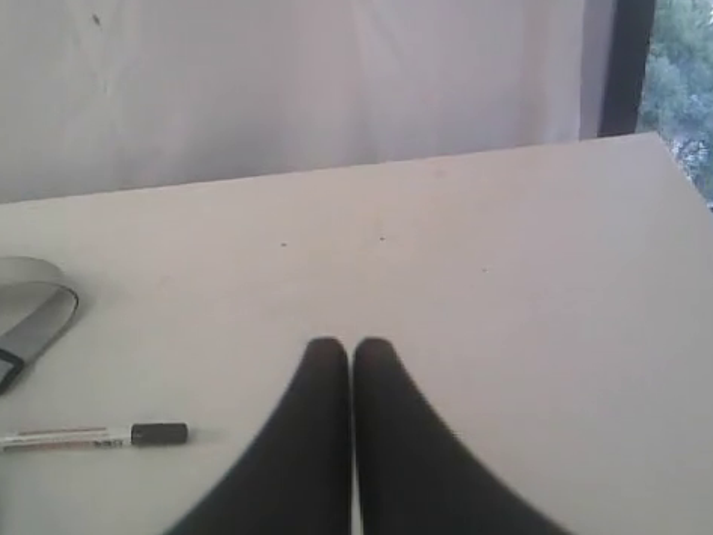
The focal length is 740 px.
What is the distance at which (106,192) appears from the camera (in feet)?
2.549

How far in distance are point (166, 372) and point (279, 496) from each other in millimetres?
499

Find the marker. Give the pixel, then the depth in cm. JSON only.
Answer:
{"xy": [83, 437], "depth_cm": 51.2}

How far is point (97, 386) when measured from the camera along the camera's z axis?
0.550 m

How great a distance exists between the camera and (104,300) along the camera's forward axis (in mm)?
622

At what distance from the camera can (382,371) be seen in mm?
105

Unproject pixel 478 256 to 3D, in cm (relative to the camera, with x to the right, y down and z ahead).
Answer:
(10.1, -0.9, 62.1)

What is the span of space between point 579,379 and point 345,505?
439mm

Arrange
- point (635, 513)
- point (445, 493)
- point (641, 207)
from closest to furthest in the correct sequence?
point (445, 493) < point (635, 513) < point (641, 207)

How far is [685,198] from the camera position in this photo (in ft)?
2.147

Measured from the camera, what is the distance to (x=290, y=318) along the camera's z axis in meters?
0.586

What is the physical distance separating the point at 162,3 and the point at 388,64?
8.60 inches

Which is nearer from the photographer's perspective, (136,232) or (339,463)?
(339,463)

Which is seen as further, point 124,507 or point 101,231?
point 101,231

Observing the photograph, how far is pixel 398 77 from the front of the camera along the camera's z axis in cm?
72.4

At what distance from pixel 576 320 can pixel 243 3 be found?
0.396 m

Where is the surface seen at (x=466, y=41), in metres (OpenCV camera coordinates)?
(0.106, -0.218, 0.707)

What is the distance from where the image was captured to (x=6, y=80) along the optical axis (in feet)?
2.258
